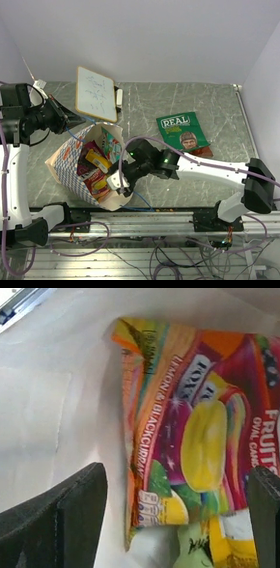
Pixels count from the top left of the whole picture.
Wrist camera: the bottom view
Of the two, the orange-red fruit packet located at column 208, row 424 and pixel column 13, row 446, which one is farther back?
The orange-red fruit packet located at column 208, row 424 is further away.
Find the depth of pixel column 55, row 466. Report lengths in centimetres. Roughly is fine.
It's 18 cm away.
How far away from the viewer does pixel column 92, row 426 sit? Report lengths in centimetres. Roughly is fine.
I'd estimate 20 cm.
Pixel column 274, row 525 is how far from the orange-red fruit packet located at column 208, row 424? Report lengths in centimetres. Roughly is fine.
Around 12 cm, point to point.
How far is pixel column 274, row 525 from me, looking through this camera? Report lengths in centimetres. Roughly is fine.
Looks like 10 cm.
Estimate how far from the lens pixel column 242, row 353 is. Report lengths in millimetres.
Estimated at 212 mm.
